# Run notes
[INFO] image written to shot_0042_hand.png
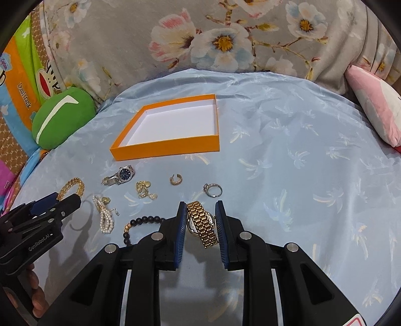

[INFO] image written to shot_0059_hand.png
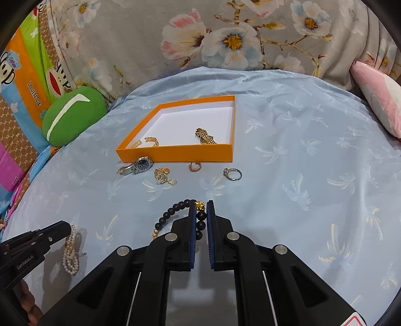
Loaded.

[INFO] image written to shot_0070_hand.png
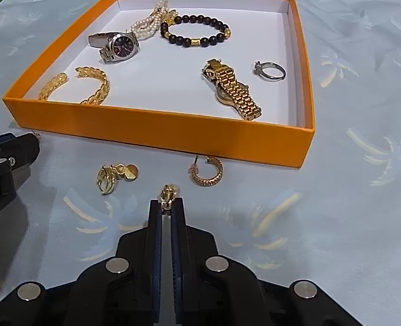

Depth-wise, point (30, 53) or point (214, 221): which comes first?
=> point (214, 221)
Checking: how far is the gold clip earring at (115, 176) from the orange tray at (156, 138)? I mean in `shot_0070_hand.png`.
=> 1.3 in
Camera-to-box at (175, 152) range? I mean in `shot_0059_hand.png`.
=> 9.0 in
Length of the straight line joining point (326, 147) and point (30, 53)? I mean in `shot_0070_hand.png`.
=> 12.3 in
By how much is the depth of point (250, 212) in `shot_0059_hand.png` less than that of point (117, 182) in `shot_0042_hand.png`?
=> 2.9 in
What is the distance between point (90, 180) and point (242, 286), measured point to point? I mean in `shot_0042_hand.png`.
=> 12.0 in
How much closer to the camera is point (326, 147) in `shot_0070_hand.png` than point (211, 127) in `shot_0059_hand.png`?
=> 5.4 in
